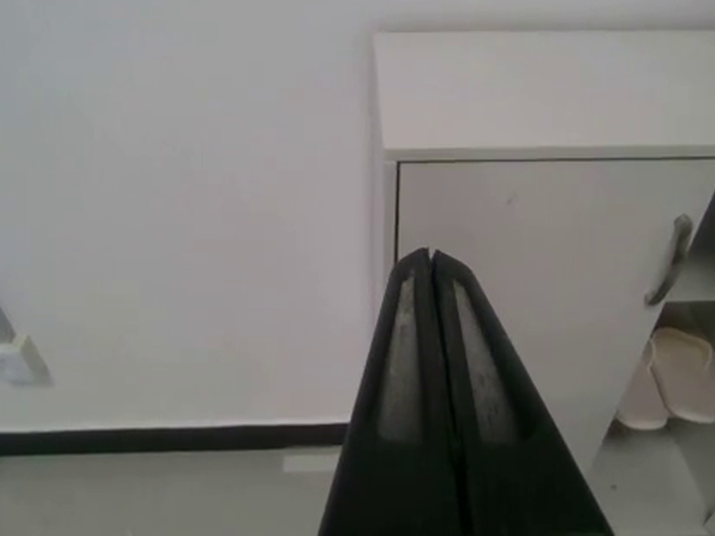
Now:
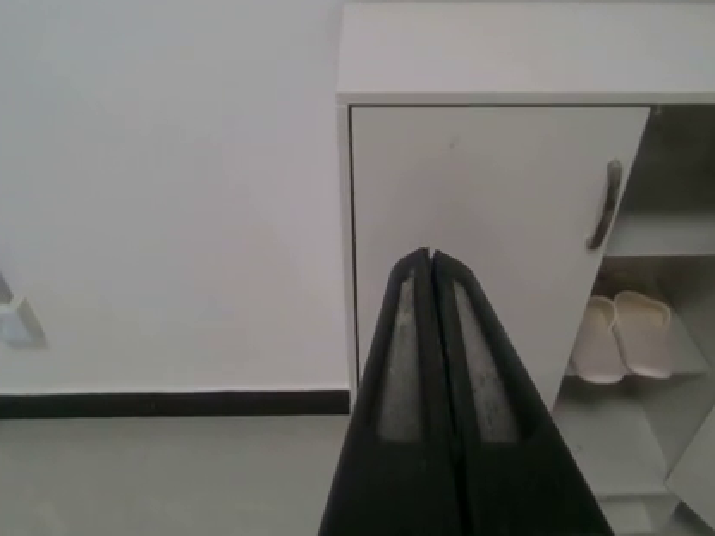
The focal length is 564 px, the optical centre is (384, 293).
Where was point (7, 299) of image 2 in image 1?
[10, 338]
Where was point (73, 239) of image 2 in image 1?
[79, 277]
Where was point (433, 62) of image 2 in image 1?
[486, 109]
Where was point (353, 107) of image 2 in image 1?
[402, 163]
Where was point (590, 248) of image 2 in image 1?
[649, 303]
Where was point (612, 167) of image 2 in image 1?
[680, 222]
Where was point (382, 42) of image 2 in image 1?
[424, 82]
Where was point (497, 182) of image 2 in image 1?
[554, 239]
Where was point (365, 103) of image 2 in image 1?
[415, 160]
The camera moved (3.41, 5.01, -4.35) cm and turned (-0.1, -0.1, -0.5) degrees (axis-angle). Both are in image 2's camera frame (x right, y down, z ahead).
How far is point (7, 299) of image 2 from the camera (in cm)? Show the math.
Match in image 1: (10, 338)
Lens distortion: small
Without the rotation = (10, 338) rotated by (0.1, 0.1, 0.5) degrees = (11, 334)
Shift in y = 334 − 299 = 35 px
Pixels from centre = 334 − 293 = 41 px
Depth = (focal length × move down − pixels from centre × move ahead) ÷ shift = (564 × 5.01 − 41 × (-4.35)) ÷ 35 = (2825.64 − (-178.35)) ÷ 35 = 3003.99 ÷ 35 = 85.8 cm
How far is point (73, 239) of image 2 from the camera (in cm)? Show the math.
Match in image 1: (79, 277)
Lens distortion: small
Without the rotation = (79, 277) rotated by (0.1, 0.1, 0.5) degrees = (80, 273)
Shift in y = 273 − 239 = 34 px
Pixels from centre = 273 − 293 = -20 px
Depth = (focal length × move down − pixels from centre × move ahead) ÷ shift = (564 × 5.01 − (-20) × (-4.35)) ÷ 34 = (2825.64 − 87) ÷ 34 = 2738.64 ÷ 34 = 80.5 cm
